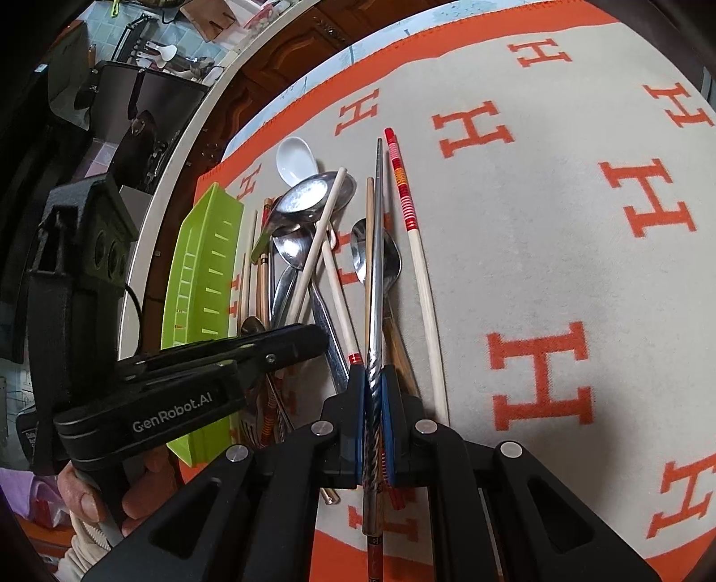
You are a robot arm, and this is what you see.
**Question:** depth of point (195, 277)
a: 45 centimeters
b: 23 centimeters
**Answer:** b

**Question:** depth of point (310, 465)
a: 6 centimeters
b: 3 centimeters
**Answer:** a

**Question:** depth of point (165, 181)
a: 25 centimeters
b: 43 centimeters
c: 15 centimeters
**Answer:** b

**Question:** depth of point (156, 234)
a: 41 centimeters
b: 70 centimeters
**Answer:** a

**Question:** depth of point (322, 380)
a: 27 centimeters
b: 17 centimeters
**Answer:** b

